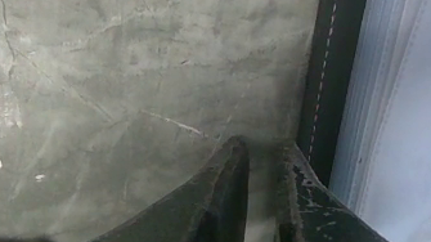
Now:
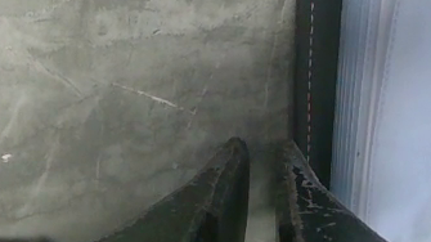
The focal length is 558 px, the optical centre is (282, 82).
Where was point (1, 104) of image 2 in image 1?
[37, 128]
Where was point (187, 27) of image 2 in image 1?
[213, 58]
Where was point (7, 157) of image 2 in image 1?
[40, 177]
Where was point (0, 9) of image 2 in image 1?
[39, 39]
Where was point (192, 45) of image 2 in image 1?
[218, 76]
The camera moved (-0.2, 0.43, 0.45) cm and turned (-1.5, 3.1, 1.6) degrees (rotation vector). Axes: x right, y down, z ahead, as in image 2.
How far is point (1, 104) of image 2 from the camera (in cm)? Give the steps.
Match in image 1: (37, 128)
Lens distortion: small
Corrected for the turn = (37, 128) rotated by (1.5, -3.1, -1.6) degrees = (2, 122)
Parallax in y = 122 − 104 = 18 px
Pixels from centre = 122 − 82 = 40 px
Depth = (focal length × move down − pixels from centre × move ahead) ÷ parallax = (558 × 0.43 − 40 × 0.45) ÷ 18 = (239.94 − 18) ÷ 18 = 221.94 ÷ 18 = 12.3 cm
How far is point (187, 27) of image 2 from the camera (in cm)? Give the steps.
Match in image 1: (213, 58)
Lens distortion: small
Corrected for the turn = (213, 58) rotated by (1.5, -3.1, -1.6) degrees = (181, 45)
Parallax in y = 45 − 27 = 18 px
Pixels from centre = 45 − 82 = -37 px
Depth = (focal length × move down − pixels from centre × move ahead) ÷ parallax = (558 × 0.43 − (-37) × 0.45) ÷ 18 = (239.94 − (-16.65)) ÷ 18 = 256.59 ÷ 18 = 14.3 cm
